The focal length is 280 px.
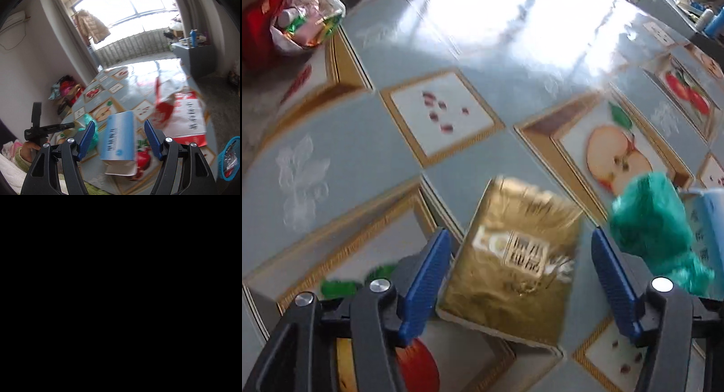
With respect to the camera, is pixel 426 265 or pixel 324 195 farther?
pixel 324 195

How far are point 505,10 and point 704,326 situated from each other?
13.08 inches

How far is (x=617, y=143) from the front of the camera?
0.217m

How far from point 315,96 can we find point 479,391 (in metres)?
0.223

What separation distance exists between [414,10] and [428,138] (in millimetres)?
164

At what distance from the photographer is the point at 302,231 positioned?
0.453ft

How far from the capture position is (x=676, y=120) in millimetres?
254

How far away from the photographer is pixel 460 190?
0.172m

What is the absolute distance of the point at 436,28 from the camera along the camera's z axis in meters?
0.229

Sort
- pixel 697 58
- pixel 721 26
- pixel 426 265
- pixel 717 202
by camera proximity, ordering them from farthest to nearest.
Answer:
pixel 721 26
pixel 697 58
pixel 717 202
pixel 426 265

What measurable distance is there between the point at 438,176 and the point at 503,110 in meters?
0.076

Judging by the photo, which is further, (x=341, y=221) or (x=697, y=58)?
(x=697, y=58)

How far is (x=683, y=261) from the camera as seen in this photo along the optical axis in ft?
0.438

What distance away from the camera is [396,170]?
0.551 feet

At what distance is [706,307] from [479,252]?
0.095 meters

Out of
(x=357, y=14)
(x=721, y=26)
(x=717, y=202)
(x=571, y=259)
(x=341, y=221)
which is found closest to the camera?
(x=571, y=259)

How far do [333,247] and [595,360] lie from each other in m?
0.169

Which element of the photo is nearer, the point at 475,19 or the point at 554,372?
the point at 554,372

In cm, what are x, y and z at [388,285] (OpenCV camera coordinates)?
(-3.0, 2.8, 8.1)

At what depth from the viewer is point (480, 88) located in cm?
20.9

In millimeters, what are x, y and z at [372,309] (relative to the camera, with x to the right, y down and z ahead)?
(-33, 33, 72)

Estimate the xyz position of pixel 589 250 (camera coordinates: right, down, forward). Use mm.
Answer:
(69, 38, 173)

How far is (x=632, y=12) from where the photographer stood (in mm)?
363
